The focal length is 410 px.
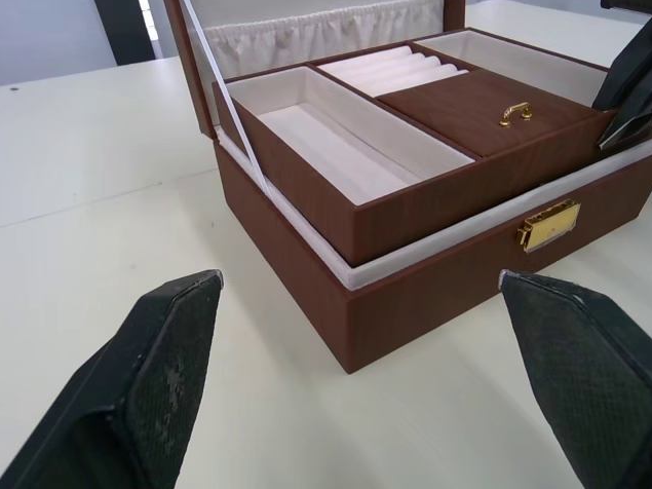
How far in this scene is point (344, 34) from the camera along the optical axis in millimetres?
303

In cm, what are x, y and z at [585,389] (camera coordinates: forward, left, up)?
(6.9, -4.5, -2.5)

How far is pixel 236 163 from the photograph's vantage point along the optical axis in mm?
236

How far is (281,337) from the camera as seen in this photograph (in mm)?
198

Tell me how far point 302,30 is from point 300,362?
0.230 metres

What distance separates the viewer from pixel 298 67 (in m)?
0.269

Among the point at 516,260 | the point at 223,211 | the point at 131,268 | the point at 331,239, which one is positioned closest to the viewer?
the point at 331,239

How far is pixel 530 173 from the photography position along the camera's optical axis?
18.4 centimetres

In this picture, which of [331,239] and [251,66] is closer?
[331,239]

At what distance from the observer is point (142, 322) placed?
0.227ft

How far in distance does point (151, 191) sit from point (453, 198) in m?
0.242

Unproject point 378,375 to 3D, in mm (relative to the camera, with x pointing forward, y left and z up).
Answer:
(180, -23, -58)

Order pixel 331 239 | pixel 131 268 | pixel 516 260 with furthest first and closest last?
pixel 131 268 → pixel 516 260 → pixel 331 239

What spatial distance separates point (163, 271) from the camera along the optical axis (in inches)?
9.43

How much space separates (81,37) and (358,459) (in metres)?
0.829

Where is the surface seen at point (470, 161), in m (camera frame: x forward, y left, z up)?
(0.173, -0.062, 0.035)

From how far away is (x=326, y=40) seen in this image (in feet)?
0.976

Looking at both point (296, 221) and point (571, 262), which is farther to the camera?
point (571, 262)

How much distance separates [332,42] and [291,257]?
189mm

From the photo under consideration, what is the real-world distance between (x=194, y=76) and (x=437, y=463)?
246 millimetres

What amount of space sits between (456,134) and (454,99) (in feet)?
0.150

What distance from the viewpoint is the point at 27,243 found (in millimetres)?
269

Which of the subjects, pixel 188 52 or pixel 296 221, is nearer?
pixel 296 221
